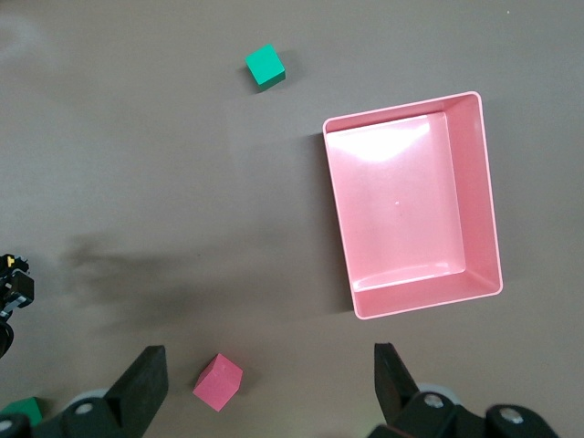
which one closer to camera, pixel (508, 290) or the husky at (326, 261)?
husky not visible
